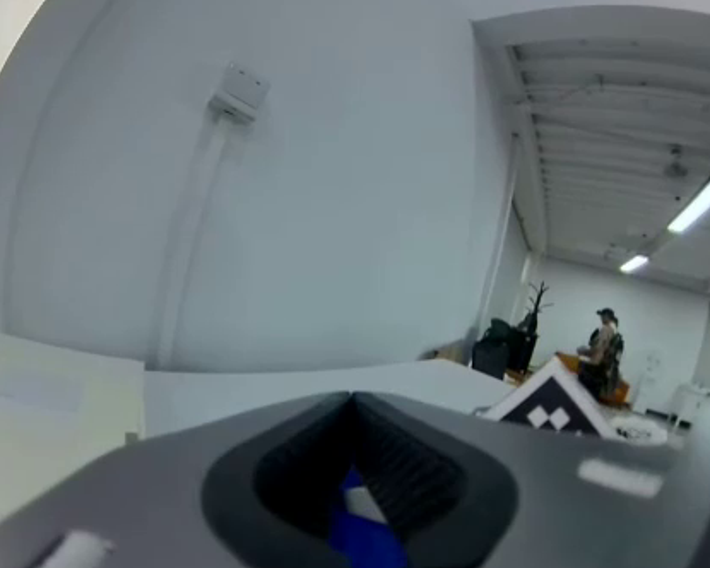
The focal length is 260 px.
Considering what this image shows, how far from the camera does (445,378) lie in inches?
29.73

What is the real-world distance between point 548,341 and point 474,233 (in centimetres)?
408.8

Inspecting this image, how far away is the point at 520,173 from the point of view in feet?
7.64

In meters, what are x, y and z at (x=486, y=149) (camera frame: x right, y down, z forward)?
(0.788, -0.783, 1.318)

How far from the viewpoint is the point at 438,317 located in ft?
4.12

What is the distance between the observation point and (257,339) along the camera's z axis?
0.52 meters

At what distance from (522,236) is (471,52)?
364.0cm

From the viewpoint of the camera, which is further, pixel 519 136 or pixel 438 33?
pixel 519 136

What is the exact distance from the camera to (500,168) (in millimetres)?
1617

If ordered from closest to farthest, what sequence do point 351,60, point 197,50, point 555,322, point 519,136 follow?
point 197,50 < point 351,60 < point 519,136 < point 555,322

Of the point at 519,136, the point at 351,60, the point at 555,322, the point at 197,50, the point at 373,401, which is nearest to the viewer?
the point at 373,401

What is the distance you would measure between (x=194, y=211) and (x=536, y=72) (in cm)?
226.5

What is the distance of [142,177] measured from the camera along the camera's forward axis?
0.30 meters

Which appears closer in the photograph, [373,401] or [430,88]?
[373,401]

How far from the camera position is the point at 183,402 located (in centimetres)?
31.5

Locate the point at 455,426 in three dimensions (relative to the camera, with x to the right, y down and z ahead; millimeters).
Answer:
(34, 48, 78)

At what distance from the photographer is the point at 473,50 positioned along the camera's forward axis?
976 mm

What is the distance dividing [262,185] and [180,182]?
0.15 meters

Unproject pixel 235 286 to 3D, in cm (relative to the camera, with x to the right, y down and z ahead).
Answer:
(-22.7, 0.7, 46.1)

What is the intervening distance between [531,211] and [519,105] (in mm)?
2003

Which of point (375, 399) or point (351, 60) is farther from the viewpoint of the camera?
point (351, 60)

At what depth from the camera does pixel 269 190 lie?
0.47 meters

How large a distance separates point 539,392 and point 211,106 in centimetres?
54.1
